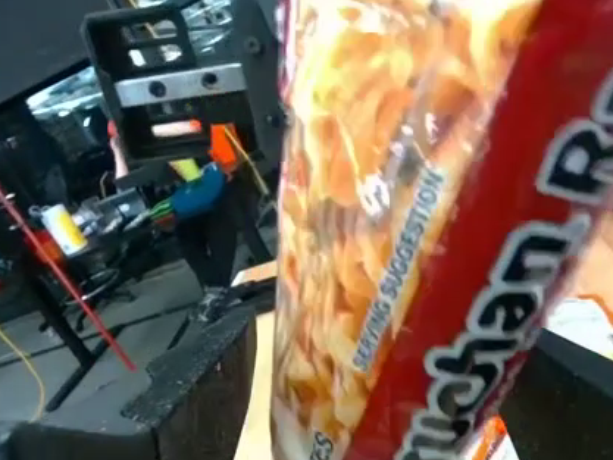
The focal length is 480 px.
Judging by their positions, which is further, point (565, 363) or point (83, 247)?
point (83, 247)

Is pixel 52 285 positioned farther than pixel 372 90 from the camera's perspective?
Yes

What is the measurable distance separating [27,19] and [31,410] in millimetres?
2396

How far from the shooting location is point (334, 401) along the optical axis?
0.07m

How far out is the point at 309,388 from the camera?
79 mm

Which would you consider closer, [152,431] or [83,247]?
[152,431]

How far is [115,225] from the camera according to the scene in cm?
212.0

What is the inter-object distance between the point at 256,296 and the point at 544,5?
72.4 cm

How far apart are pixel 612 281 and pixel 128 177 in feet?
7.17

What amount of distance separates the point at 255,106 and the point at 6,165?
147.07 inches

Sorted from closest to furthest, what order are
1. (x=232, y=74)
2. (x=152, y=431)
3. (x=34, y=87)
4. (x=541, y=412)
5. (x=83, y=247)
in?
1. (x=152, y=431)
2. (x=541, y=412)
3. (x=232, y=74)
4. (x=83, y=247)
5. (x=34, y=87)

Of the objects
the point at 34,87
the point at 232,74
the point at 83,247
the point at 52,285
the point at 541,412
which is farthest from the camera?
the point at 34,87

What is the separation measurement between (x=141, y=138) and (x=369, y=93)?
0.16m

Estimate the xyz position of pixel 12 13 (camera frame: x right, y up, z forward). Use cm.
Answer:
(-185.5, 136.4, 308.2)

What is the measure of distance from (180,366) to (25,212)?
2.45 metres

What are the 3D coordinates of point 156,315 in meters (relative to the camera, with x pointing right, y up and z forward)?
(-0.982, -0.562, 3.143)

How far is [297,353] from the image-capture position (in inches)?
3.21

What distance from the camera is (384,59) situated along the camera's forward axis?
59 mm

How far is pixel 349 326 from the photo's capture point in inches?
2.63

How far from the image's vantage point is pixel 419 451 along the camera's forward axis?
0.222 feet

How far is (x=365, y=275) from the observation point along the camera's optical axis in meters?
0.06

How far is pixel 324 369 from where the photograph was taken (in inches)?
2.90

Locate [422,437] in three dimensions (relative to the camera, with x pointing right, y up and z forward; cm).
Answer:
(1.7, -2.9, 6.6)
